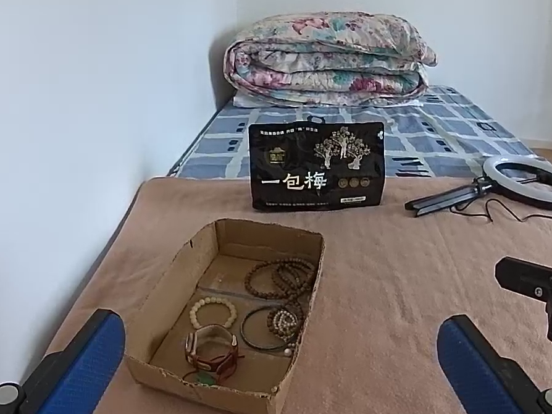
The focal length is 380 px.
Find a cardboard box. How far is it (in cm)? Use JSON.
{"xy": [212, 264], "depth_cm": 53.1}
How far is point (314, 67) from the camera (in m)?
1.23
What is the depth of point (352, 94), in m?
1.26
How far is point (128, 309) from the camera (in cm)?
46.2
